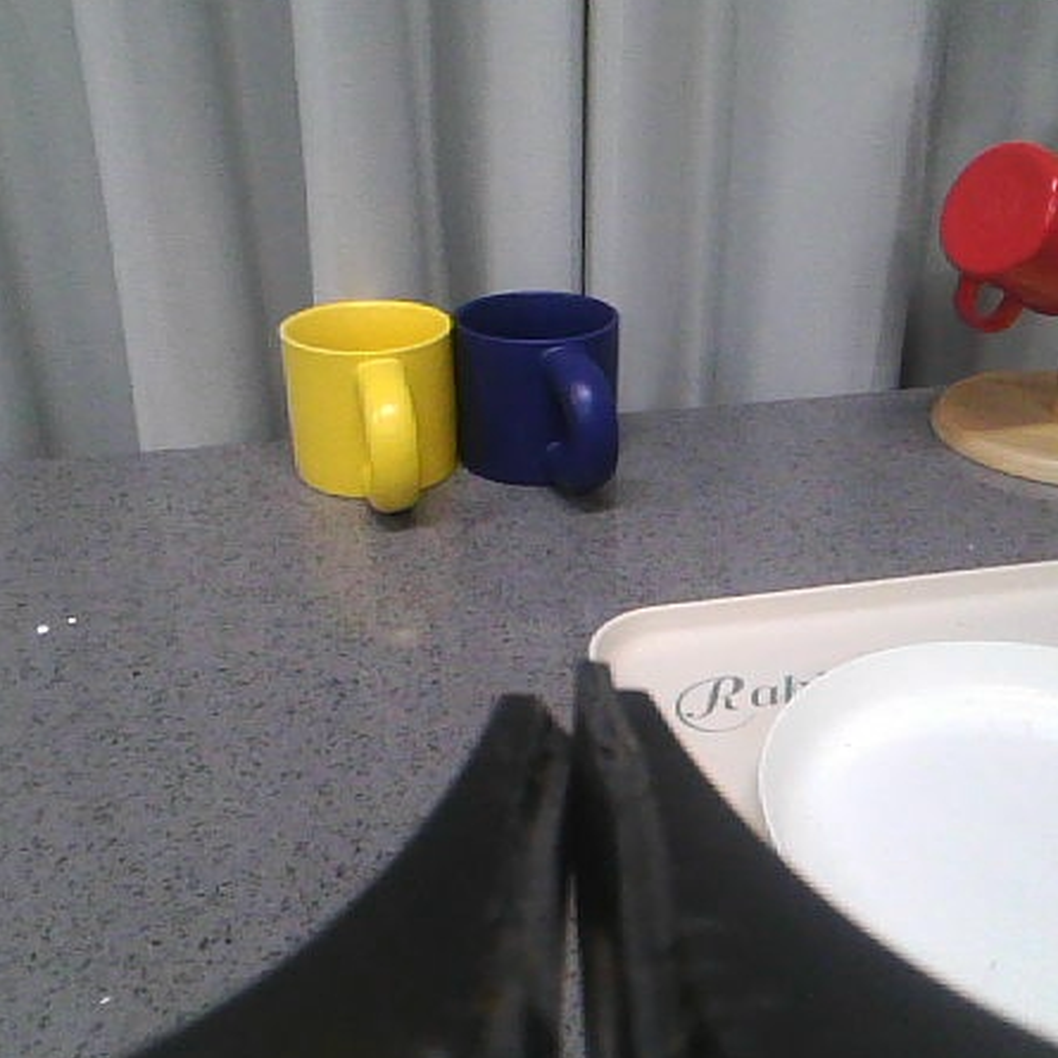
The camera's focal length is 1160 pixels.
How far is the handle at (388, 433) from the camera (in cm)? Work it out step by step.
Physical span ~ 7.4 cm
Edges: (382, 359), (395, 510)
Span in pixels = sqrt((395 - 382)**2 + (510 - 359)**2) = 152 px
Distance from the camera = focal length * physical span / span in pixels = 1160 * 7.4 / 152 = 56.5 cm
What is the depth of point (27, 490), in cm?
61.7
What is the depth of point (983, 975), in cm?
32.7
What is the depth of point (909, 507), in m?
0.587
